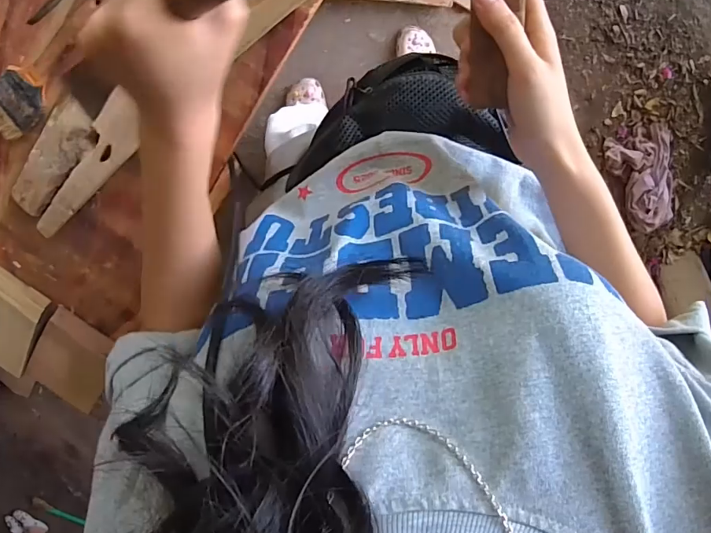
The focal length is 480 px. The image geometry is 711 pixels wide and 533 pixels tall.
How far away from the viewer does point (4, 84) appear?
0.323 meters

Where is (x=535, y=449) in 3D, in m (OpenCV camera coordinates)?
(0.075, 0.076, 0.180)

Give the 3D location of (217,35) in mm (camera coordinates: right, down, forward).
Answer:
(-65, -110, 205)

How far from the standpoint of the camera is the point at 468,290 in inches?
9.21

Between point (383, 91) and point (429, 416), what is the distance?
26.3cm

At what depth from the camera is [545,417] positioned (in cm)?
18.6

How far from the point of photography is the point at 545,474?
173 mm

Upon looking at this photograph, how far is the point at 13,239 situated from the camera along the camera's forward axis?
413 millimetres

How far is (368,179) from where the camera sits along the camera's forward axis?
35.0 centimetres

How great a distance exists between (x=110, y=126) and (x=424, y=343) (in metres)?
0.299

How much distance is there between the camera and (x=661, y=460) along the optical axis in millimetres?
168

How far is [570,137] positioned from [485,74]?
2.59 inches

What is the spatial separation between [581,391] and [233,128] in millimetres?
318

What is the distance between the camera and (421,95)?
36.3 centimetres

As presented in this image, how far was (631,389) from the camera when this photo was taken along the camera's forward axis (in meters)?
0.185

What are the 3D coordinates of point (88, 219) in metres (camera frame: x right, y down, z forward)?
(-0.253, -0.042, 0.406)
